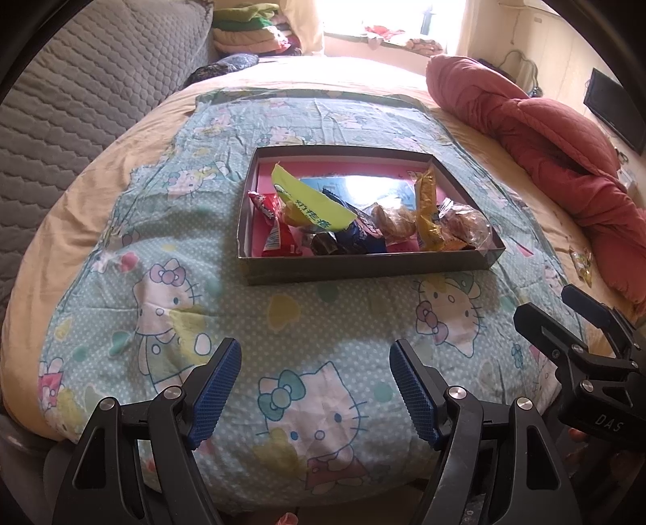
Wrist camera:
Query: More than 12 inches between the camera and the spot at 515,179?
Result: Yes
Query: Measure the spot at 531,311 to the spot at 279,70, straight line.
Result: About 125.4 centimeters
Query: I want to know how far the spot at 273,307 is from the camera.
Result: About 21.5 centimeters
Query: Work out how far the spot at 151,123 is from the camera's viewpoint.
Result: About 46.0 centimeters
